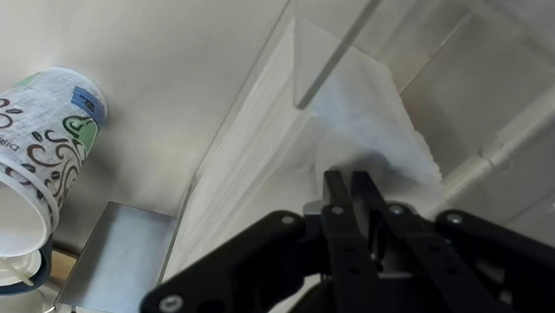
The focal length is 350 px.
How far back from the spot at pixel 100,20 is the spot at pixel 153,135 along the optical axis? 6.3cm
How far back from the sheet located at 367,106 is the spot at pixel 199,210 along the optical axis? 8.4cm
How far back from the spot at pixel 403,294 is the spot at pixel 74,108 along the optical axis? 16.4cm
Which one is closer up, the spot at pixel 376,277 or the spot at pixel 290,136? the spot at pixel 376,277
